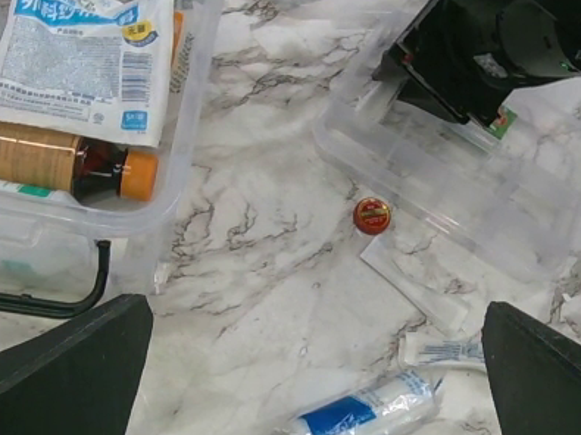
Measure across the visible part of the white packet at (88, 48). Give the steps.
Actual size ≈ 8.8 cm
Opposite edges: (5, 33), (170, 64)
Size in pixels = √((170 - 5)² + (64 - 33)²) = 168 px
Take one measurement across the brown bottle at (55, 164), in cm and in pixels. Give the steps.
Actual size ≈ 3.1 cm
Opposite edges: (50, 188), (63, 132)
Size in pixels = √((63 - 50)² + (188 - 132)²) = 57 px
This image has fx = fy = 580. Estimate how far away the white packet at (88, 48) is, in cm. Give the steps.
Distance from the camera = focal length · actual size / size in pixels = 580 · 8.8 / 168 = 30.4 cm
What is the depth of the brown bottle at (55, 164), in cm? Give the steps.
Distance from the camera = focal length · actual size / size in pixels = 580 · 3.1 / 57 = 31.5 cm
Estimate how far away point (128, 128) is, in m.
0.320
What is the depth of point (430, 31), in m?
0.344
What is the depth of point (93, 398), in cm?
11.6
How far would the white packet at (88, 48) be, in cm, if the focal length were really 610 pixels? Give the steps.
Distance from the camera = focal length · actual size / size in pixels = 610 · 8.8 / 168 = 32.0 cm
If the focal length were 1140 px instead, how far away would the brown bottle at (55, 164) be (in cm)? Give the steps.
Distance from the camera = focal length · actual size / size in pixels = 1140 · 3.1 / 57 = 62.0 cm
